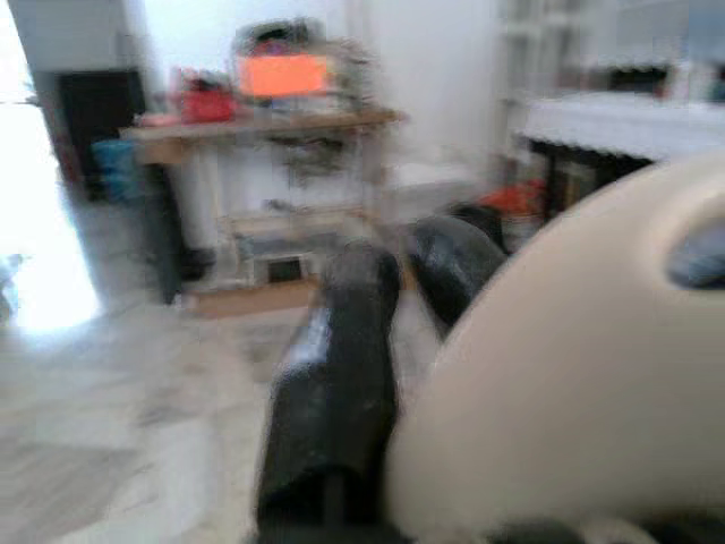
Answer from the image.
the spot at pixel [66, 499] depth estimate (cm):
99.2
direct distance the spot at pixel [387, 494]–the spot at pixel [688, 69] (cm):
126.2
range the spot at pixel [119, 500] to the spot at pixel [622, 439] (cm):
118.1
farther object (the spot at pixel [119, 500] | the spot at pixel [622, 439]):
spot at pixel [119, 500]
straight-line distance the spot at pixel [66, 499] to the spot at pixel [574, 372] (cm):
125.0
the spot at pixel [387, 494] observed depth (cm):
9.6
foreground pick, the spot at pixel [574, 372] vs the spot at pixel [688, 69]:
spot at pixel [574, 372]
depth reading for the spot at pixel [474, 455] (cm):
8.1
